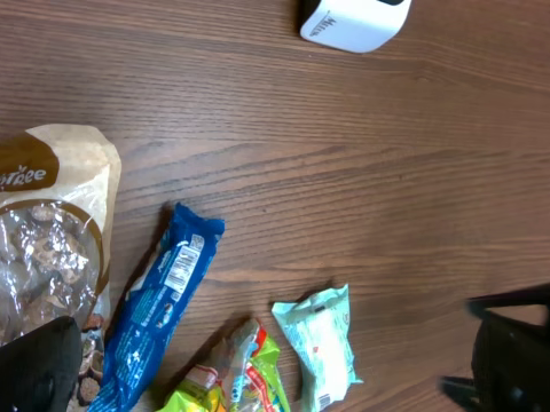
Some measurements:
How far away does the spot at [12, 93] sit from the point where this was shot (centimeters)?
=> 27.6 centimeters
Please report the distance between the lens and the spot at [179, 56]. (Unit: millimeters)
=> 323 millimeters
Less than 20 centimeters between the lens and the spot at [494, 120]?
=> No
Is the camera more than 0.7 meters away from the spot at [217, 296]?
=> No
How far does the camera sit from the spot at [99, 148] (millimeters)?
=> 258 millimeters
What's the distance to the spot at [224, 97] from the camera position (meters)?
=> 0.341 meters
